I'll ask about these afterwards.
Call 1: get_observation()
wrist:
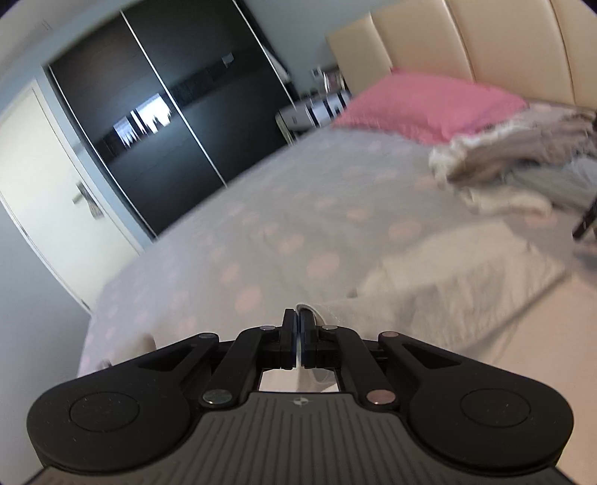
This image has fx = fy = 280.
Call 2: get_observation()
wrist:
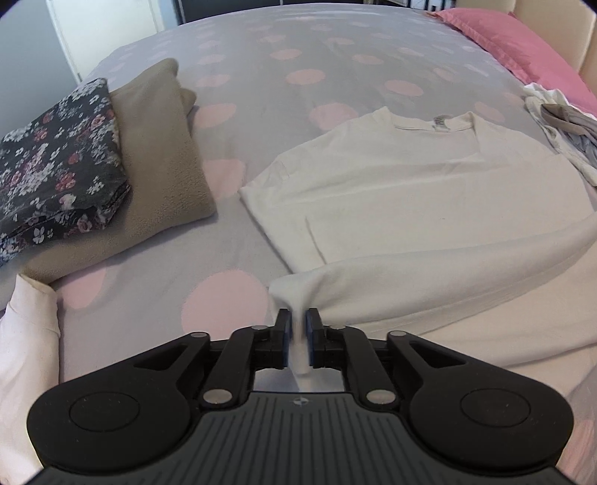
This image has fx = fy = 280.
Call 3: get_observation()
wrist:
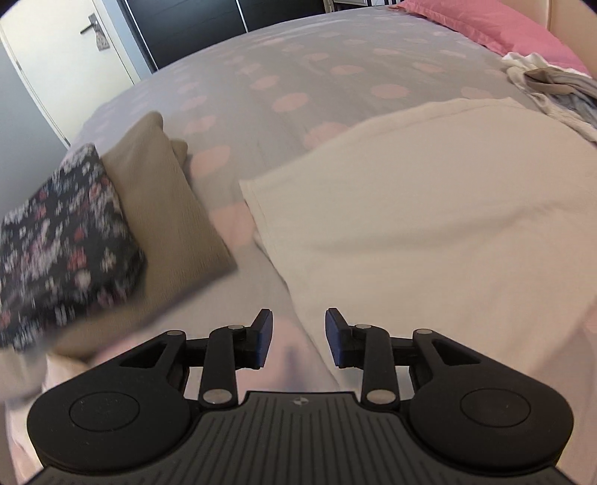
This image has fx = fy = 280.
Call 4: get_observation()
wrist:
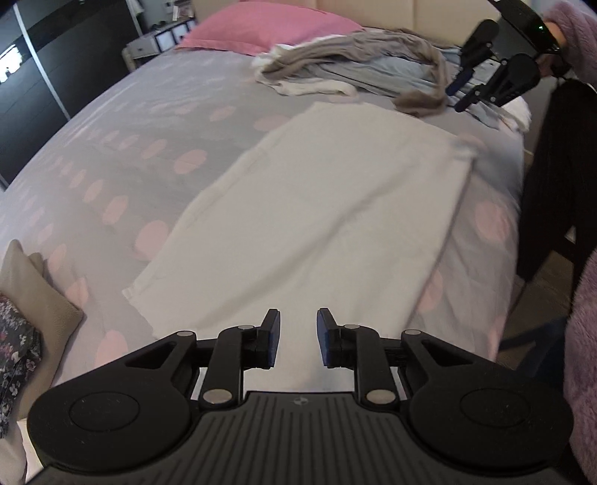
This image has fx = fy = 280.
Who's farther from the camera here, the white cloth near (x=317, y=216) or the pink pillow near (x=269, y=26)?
pink pillow
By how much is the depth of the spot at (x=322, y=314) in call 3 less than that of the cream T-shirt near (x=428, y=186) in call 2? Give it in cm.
4.2
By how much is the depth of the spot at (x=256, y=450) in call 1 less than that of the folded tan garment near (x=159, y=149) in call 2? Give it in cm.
18.8
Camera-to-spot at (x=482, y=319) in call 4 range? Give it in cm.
26.8
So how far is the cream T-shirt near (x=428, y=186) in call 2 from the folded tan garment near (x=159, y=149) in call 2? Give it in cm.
27.1
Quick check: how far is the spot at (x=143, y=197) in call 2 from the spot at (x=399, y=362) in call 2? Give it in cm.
23.4
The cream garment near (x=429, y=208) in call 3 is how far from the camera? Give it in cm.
26.2
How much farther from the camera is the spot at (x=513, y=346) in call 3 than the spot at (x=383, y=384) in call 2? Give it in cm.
10.5
